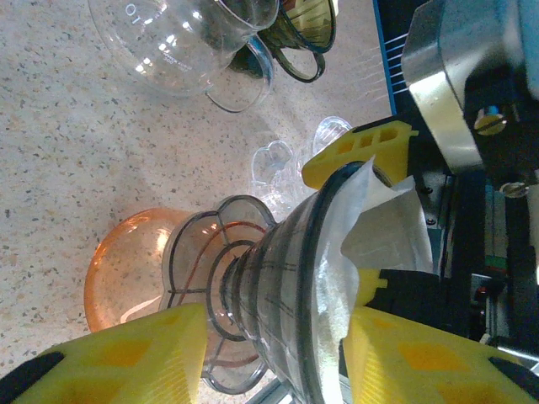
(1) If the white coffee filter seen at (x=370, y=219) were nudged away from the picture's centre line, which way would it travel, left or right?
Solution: Right.
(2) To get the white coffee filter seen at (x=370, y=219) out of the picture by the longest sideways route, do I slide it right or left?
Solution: Left.
